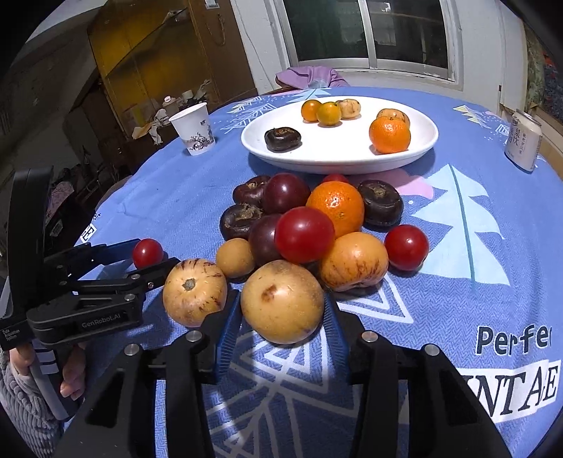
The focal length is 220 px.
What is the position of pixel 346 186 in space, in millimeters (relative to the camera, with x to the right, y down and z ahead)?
(41, -35, 134)

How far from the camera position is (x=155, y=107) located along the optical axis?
4.644 ft

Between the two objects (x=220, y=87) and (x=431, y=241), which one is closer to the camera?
(x=431, y=241)

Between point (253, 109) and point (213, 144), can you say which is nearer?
point (213, 144)

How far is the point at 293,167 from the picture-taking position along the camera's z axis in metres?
0.193

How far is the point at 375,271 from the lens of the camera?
0.109m

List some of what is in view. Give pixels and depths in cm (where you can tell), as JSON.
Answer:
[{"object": "dark chestnut-like fruit", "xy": [283, 139], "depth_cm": 24.3}, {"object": "tangerine", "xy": [390, 135], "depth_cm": 18.2}, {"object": "round yellow-brown fruit", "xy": [283, 301], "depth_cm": 9.8}, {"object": "drink can", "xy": [522, 140]}, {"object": "white oval plate", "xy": [337, 155]}]

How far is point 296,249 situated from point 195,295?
6.5 cm

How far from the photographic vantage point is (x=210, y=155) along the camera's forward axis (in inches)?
12.70

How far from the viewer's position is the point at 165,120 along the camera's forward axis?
1090 millimetres

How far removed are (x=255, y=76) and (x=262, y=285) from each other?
1.592 meters

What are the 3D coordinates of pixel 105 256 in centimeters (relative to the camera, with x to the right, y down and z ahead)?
(-17.6, 1.6, 16.1)

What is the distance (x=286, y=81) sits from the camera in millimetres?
941

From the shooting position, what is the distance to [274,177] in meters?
0.169

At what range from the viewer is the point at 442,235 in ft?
0.452

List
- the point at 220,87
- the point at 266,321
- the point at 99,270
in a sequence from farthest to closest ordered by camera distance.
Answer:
the point at 220,87
the point at 99,270
the point at 266,321

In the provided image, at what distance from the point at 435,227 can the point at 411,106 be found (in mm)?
367

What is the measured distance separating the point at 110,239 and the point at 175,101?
1.221 meters
